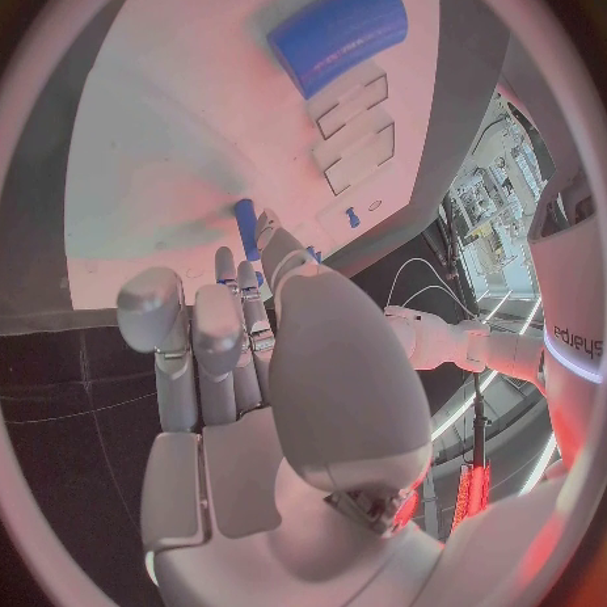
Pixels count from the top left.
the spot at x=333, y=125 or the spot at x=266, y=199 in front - The spot at x=333, y=125
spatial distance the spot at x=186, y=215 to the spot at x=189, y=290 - 12.9 cm
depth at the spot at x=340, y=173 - 13.3 cm
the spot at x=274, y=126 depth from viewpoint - 9.3 cm
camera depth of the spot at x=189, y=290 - 21.9 cm
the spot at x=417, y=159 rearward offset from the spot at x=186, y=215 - 6.2 cm
